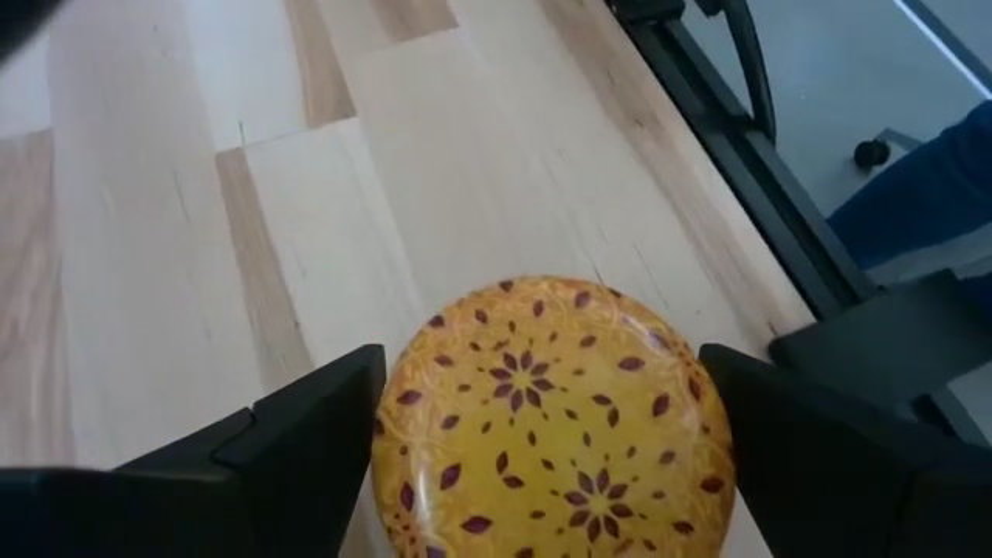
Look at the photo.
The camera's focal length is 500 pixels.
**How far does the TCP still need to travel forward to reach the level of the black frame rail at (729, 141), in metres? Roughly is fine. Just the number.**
0.07

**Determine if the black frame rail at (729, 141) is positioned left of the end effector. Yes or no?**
No

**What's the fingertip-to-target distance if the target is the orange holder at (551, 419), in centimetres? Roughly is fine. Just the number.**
3

